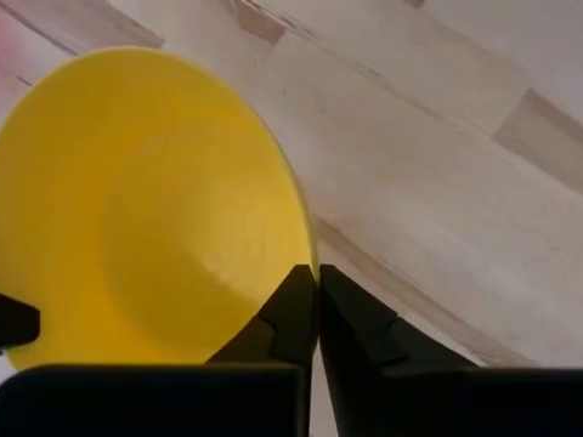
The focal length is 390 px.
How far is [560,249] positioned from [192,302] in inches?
7.02

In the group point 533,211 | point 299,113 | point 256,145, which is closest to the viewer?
point 256,145

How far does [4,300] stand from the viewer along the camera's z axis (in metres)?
0.124

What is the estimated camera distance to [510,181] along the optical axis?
0.202m

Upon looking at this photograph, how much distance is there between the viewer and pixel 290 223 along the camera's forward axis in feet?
0.425

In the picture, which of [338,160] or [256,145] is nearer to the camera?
[256,145]

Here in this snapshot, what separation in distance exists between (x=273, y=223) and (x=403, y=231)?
10.3 cm

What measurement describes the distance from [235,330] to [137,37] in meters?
0.212

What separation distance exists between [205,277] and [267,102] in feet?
0.420

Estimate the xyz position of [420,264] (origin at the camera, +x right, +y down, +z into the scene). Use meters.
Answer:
(0.068, 0.024, 0.209)

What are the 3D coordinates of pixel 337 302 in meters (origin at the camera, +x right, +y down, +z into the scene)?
(0.009, 0.018, 0.082)

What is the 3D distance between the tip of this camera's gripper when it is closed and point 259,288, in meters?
0.033

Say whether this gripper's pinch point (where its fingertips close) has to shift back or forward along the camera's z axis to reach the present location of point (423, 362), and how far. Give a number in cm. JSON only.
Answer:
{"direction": "back", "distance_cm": 5.1}

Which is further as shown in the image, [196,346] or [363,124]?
[363,124]

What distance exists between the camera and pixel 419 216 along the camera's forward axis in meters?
0.211

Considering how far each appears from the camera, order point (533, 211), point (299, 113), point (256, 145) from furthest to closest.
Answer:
point (299, 113) > point (533, 211) > point (256, 145)

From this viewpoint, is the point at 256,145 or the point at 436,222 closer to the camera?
the point at 256,145

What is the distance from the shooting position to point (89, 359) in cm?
13.6

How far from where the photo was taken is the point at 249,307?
0.458 ft

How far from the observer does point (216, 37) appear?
242 mm

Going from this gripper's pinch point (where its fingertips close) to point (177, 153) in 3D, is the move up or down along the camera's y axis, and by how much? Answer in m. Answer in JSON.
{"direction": "up", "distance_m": 0.043}

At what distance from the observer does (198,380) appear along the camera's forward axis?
0.034 metres

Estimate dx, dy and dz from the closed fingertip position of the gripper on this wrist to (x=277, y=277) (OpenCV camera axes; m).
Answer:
(-0.012, 0.000, 0.024)

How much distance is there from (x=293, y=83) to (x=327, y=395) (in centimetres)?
17.8

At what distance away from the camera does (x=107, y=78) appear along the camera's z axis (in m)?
0.120

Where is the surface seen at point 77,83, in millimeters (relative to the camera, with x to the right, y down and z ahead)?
(-67, -42, 121)

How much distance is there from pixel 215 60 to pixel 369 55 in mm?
93
